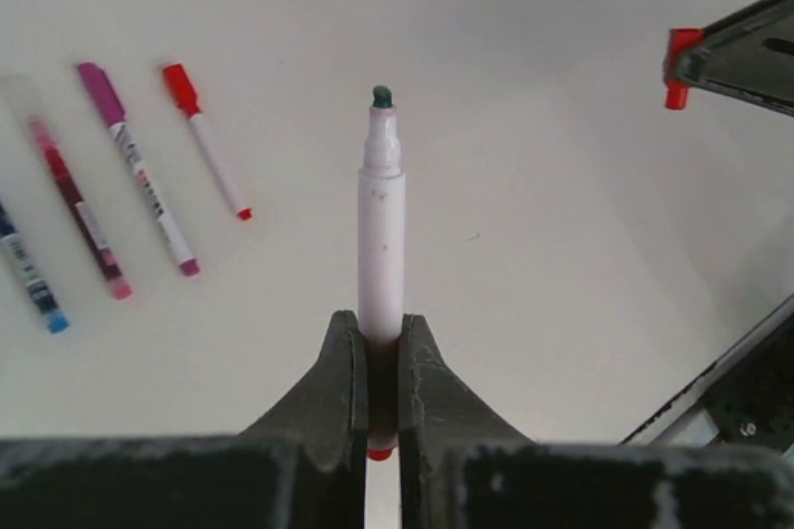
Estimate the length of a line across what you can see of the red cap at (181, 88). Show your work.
True span ≈ 3.3 cm
Edges: (170, 66), (194, 113)
Span in pixels = √((194 - 170)² + (113 - 66)²) = 53 px
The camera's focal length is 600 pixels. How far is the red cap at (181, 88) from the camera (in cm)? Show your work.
Depth = focal length · true span / span in pixels = 600 · 3.3 / 53 = 37.4 cm
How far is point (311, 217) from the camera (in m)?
0.380
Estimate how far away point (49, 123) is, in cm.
34.1
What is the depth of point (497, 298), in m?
0.411
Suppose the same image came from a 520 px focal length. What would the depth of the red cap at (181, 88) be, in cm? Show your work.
Depth = focal length · true span / span in pixels = 520 · 3.3 / 53 = 32.4 cm
